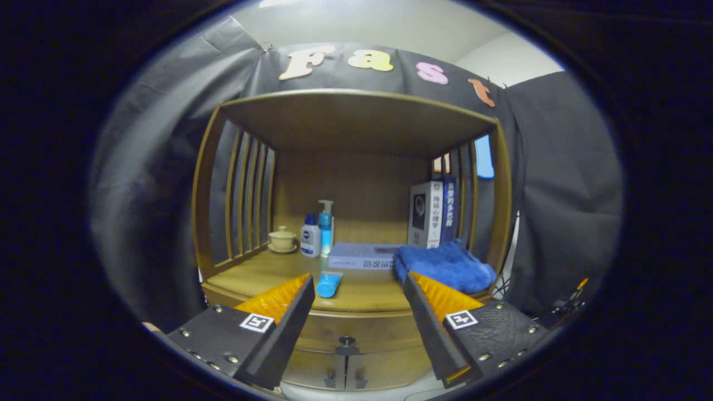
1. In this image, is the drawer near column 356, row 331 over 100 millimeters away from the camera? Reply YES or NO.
YES.
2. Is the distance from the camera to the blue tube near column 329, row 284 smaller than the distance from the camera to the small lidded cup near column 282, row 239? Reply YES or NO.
YES.
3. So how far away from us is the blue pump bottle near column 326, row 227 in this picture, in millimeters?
510 millimeters.
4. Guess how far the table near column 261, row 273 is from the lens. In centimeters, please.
Roughly 33.0 centimeters.
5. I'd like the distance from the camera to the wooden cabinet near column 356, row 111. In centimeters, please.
I'd say 30.3 centimeters.
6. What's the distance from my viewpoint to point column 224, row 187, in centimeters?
60.1 centimeters.
